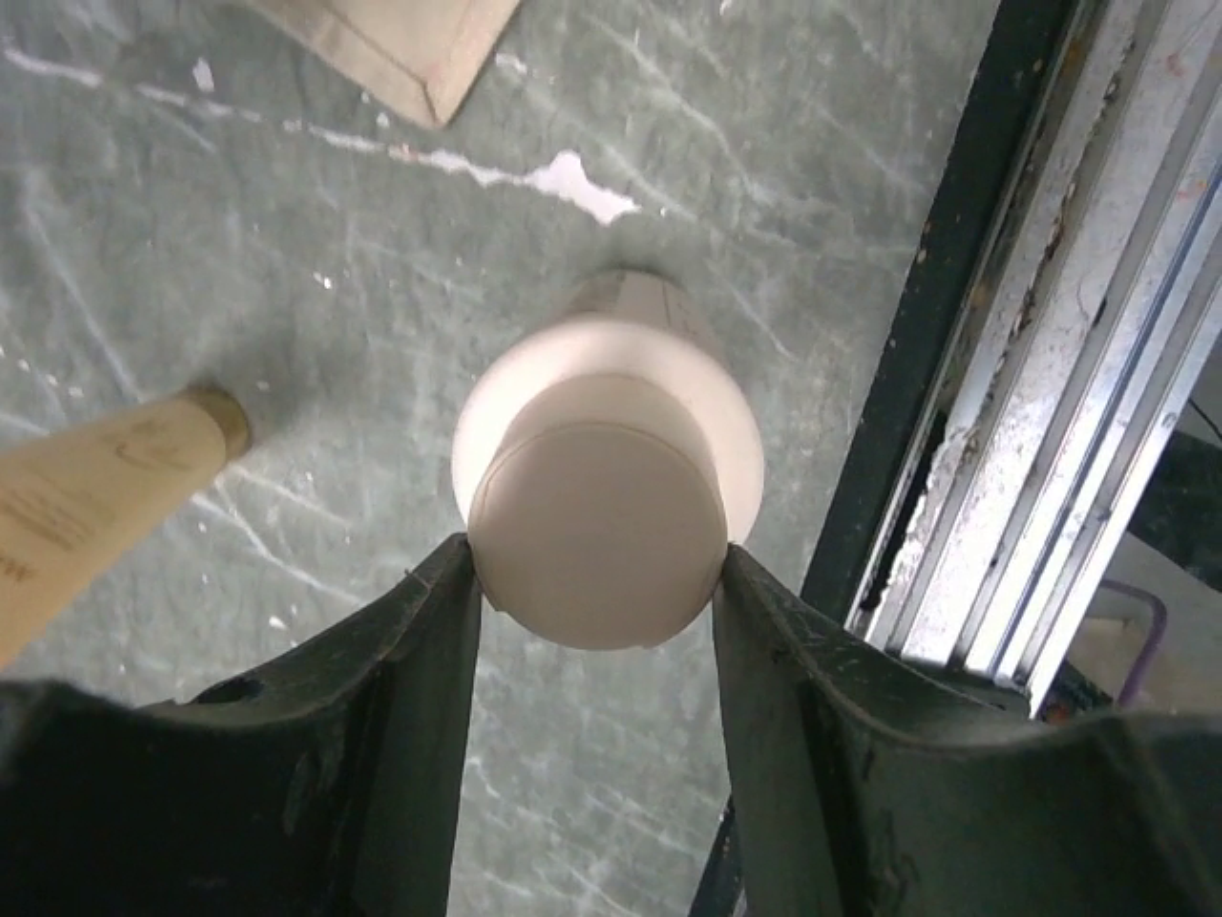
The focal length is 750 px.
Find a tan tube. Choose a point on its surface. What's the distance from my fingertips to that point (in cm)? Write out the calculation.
Where the fingertips would meet: at (615, 558), depth ~ 14.9 cm
Tan tube: at (86, 488), depth ~ 20.0 cm
Forward = object depth - fingertip depth = 20.0 - 14.9 = 5.1 cm
Right of the fingertips ~ -14.3 cm
Down from the fingertips ~ -1.2 cm
Distance = sqrt(forward**2 + right**2 + down**2) = sqrt(5.1**2 + (-14.3)**2 + (-1.2)**2) = 15.2 cm
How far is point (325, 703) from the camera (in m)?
0.07
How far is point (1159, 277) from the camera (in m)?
0.28
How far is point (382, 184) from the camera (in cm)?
25.9
